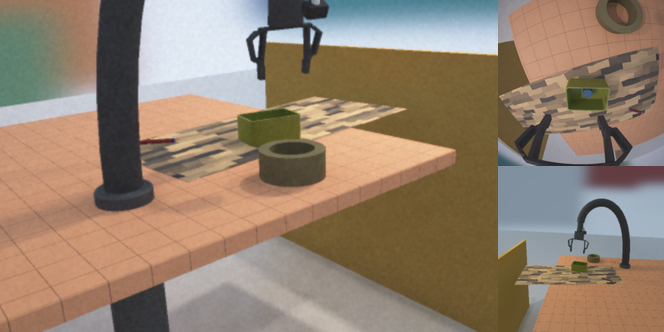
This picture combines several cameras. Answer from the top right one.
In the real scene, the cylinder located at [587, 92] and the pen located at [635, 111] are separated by 24 cm, point to point.
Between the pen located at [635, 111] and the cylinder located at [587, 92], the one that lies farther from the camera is the pen.
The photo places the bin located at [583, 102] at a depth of 29 cm.
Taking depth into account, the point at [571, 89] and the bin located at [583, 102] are 5 cm apart.
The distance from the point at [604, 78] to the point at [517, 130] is 63 cm.
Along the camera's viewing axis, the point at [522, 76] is 65 cm out.
